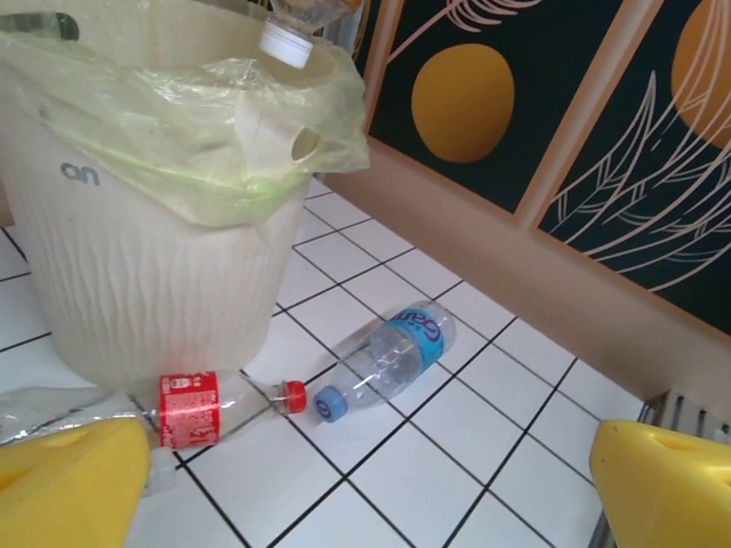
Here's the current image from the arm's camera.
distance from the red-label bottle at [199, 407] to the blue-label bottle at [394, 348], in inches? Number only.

7.9

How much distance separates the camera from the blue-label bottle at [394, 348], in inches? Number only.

18.6

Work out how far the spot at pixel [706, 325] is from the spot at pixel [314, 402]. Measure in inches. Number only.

20.9

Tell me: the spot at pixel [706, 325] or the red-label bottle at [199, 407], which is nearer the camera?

red-label bottle at [199, 407]

